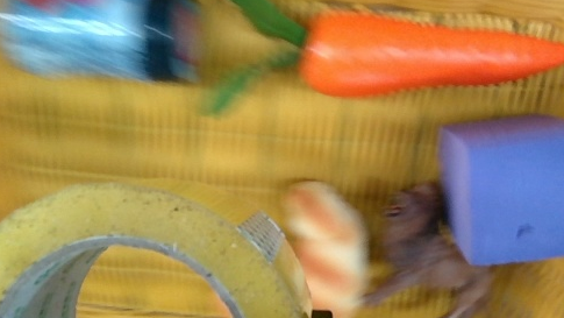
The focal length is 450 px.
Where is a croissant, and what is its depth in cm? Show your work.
Pixel: (325, 247)
Edge pixels: (310, 181), (354, 312)
Apparent span = √((354 − 310)² + (312 − 181)²) = 138 px
True span ≈ 8.4 cm
Depth = focal length × true span ÷ apparent span = 450 × 8.4 ÷ 138 = 27.4 cm
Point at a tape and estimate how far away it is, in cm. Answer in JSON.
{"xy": [116, 299], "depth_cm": 32.0}
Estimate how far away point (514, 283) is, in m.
0.29
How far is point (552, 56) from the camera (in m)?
0.23
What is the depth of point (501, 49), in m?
0.23
